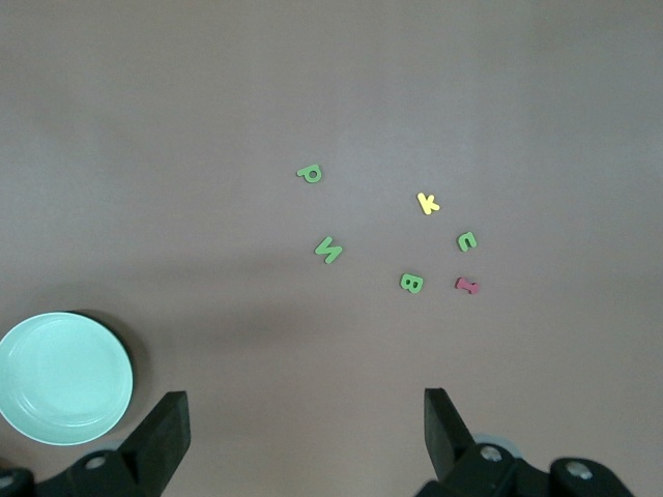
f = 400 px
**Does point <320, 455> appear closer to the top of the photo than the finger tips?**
No.

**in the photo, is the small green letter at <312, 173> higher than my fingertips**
Yes.

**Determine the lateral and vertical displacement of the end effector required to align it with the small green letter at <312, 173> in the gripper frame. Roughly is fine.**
Go 2 cm left and 12 cm up.

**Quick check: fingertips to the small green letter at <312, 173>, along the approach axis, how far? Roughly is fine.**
Around 43 cm forward.

